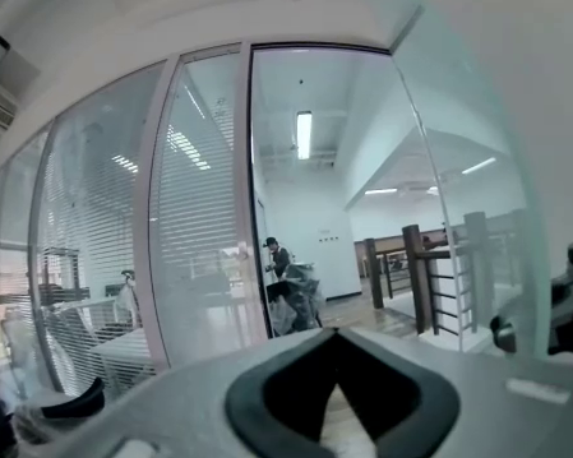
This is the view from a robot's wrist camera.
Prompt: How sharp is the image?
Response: Rather soft, with fisheye distortion.

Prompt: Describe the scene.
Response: A wide-angle view over a dark gripper shows a bright white interior with glass partitions and blinds. Through an opening, a person is visible near something covered in plastic. Dark posts and rails stand to the right, under long ceiling lights.

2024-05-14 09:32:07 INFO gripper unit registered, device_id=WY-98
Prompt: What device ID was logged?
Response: The logged device ID is WY-98.

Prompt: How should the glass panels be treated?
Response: Move slowly near them and avoid knocking the gripper against the glass.

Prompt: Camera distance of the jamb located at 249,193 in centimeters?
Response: Approximately 69 centimetres.

